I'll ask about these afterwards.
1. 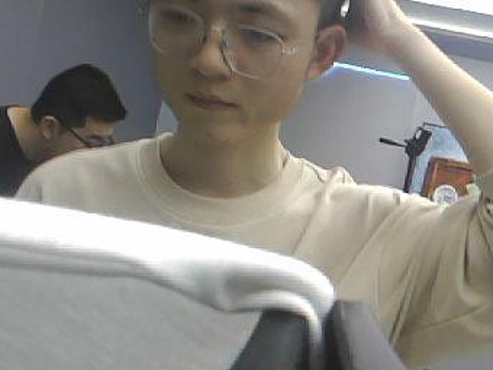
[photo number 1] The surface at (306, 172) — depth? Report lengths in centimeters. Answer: 72.5 cm
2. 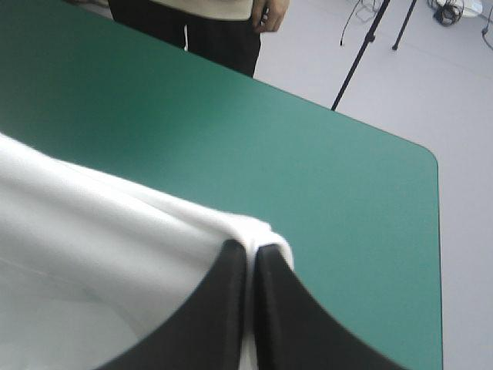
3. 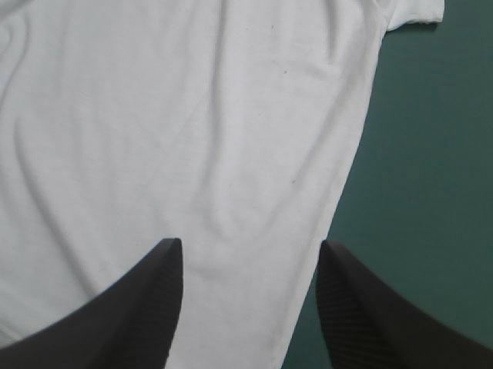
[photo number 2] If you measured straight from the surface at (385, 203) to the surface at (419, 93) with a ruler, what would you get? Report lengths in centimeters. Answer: 162.5 cm
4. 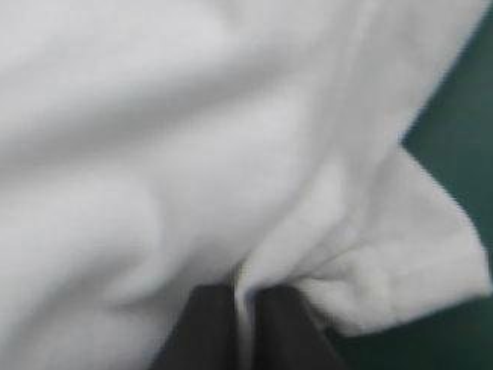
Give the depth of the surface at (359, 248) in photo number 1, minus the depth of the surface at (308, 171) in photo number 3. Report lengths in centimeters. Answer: 36.1 cm
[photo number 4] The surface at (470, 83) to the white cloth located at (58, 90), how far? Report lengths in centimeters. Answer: 6.8 cm
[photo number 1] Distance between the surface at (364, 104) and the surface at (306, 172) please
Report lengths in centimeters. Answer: 367.0 cm
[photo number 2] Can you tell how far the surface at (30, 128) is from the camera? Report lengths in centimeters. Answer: 51.0 cm
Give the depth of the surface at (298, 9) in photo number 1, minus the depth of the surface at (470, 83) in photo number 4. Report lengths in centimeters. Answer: 46.5 cm
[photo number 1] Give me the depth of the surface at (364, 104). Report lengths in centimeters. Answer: 430.4 cm
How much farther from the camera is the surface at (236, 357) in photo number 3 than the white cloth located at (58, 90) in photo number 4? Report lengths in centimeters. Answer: 15.1 cm
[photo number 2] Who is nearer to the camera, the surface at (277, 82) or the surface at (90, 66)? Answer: the surface at (90, 66)
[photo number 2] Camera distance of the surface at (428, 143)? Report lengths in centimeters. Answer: 182.9 cm
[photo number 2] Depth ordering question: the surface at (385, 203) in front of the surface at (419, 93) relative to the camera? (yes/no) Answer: yes
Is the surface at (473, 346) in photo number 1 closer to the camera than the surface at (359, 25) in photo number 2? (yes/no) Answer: yes
